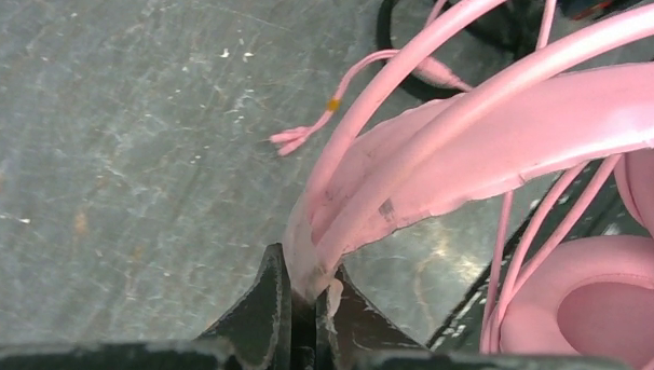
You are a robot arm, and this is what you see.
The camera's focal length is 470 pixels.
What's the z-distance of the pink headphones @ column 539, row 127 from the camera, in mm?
approximately 101 mm
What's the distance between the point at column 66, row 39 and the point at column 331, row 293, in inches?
approximately 21.0 in
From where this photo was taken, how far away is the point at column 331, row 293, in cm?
approximately 9.5 cm
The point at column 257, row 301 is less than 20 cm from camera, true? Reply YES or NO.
YES
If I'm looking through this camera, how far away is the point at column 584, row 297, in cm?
approximately 17.4 cm
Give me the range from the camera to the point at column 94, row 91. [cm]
approximately 49.1 cm
